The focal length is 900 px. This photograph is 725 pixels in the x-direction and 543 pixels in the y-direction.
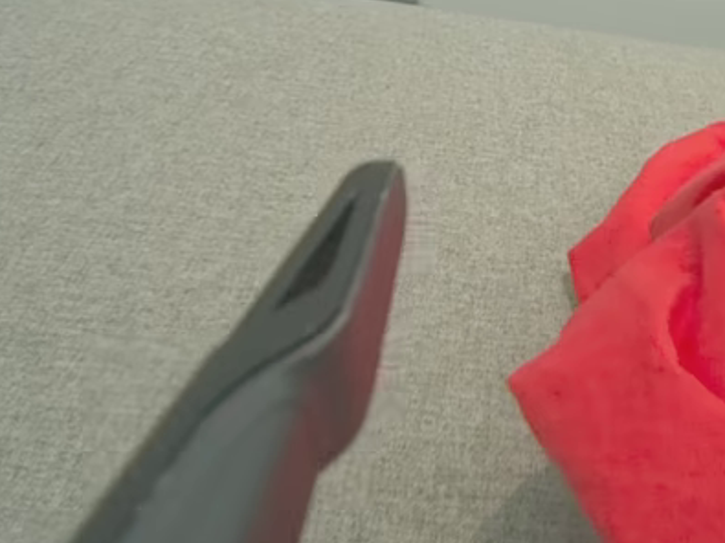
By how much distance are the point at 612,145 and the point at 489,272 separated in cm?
9.0

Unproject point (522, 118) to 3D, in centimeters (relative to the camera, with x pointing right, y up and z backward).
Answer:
(5.9, 5.7, -33.0)

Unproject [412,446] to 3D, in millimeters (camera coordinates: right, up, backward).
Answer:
(13, -41, -221)

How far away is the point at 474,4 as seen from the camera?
70.6 centimetres

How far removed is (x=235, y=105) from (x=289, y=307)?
0.251m

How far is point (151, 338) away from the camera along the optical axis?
24.6 centimetres

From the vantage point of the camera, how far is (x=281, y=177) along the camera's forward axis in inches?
11.56

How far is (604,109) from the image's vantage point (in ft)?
1.113

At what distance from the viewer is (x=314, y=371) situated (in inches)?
3.17

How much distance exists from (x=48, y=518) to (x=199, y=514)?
15.5cm

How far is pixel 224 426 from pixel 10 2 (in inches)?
14.10

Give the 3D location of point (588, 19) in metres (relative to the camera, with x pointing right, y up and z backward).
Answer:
(0.180, 0.203, -0.694)

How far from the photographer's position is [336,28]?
0.389m

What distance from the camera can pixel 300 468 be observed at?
0.080 meters

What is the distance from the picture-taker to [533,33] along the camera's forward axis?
0.406 m

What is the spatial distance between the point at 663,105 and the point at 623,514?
0.242 meters

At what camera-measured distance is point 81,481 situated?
21.7cm
